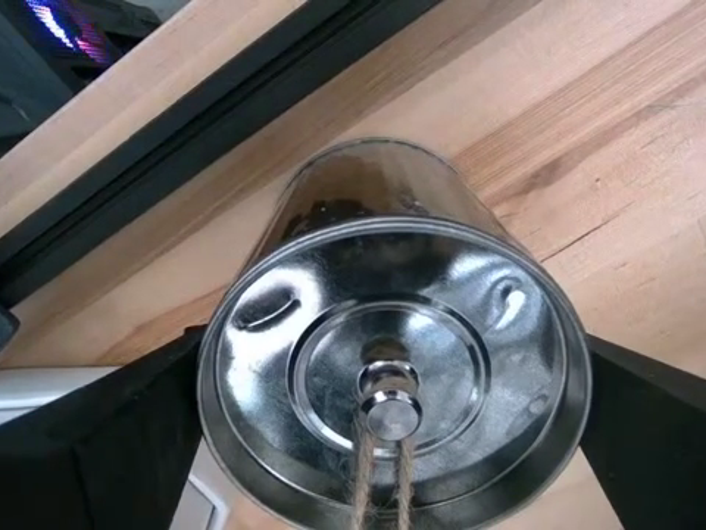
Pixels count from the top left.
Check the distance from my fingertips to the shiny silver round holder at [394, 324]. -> about 2.6 cm
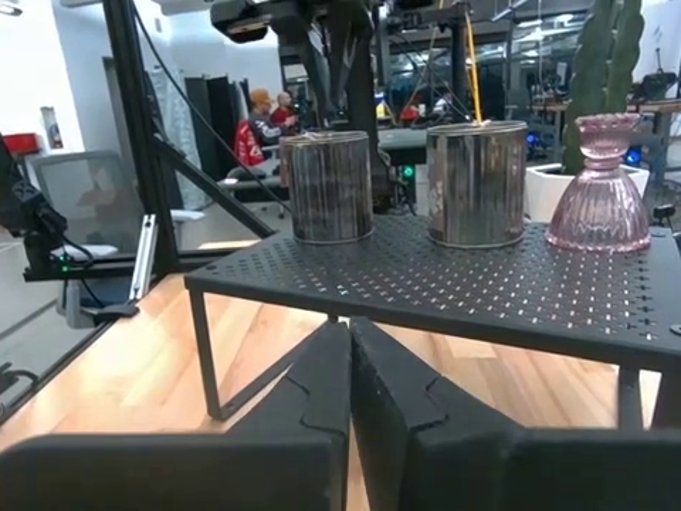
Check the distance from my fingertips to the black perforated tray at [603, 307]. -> about 20.0 cm
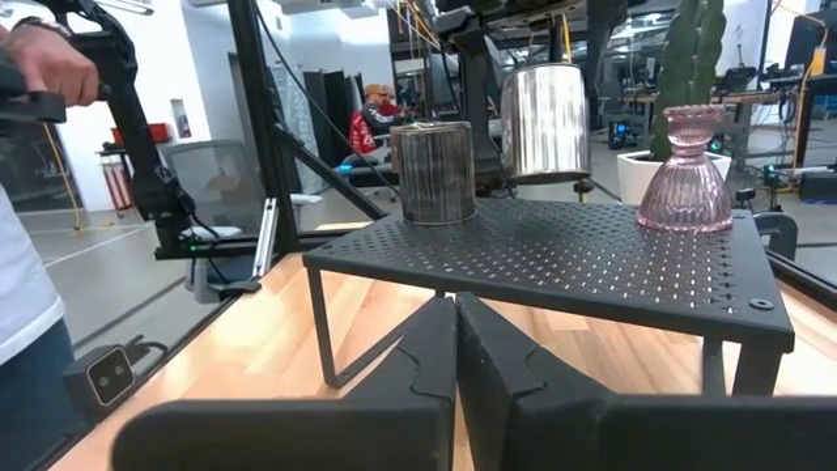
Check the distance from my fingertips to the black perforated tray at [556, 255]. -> about 21.7 cm
